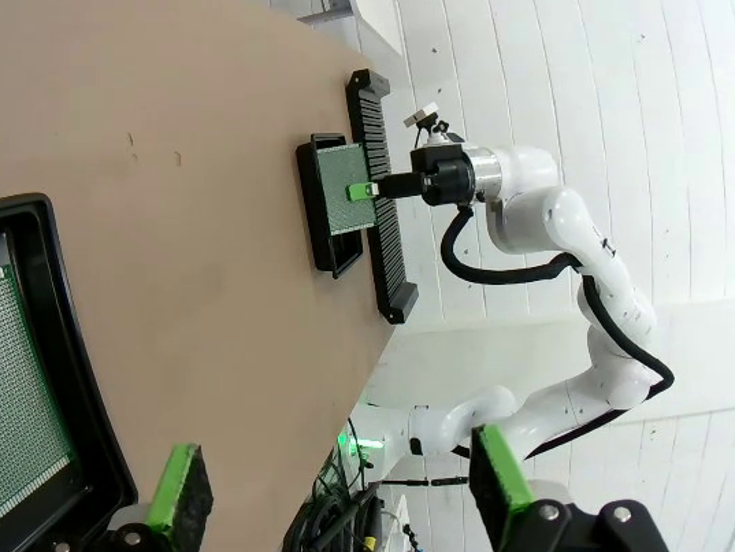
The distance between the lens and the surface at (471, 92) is 1932 millimeters.
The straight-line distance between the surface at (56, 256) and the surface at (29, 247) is 19 millimeters.
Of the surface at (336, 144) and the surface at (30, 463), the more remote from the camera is the surface at (336, 144).
